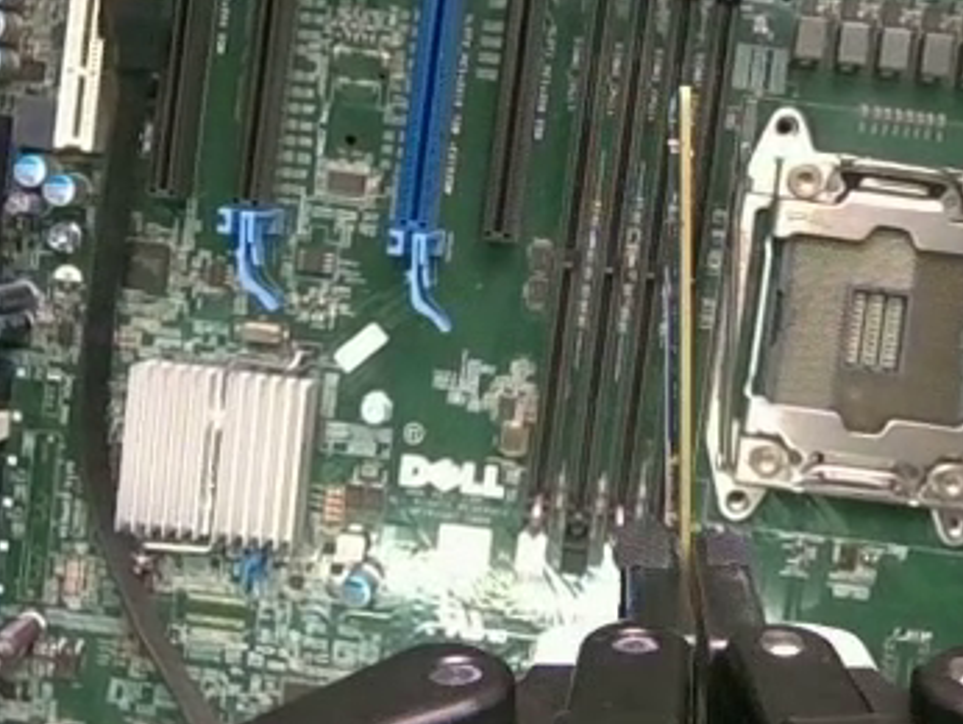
Q: distance between the empty silver CPU socket at (875, 304) and the small silver heatsink at (218, 452) in m? Reply in plain English.
A: The distance is about 0.166 metres.
Q: Give the depth of the small silver heatsink relative to the camera. Measure in m. Reply in plain English.
A: Around 0.268 metres.
Q: I need the width of the small silver heatsink. Measure in m. Reply in plain English.
A: I'd put it at 0.046 metres.
Q: From where this photo was taken, how far away is the empty silver CPU socket in m? Reply in plain English.
A: Roughly 0.272 metres.
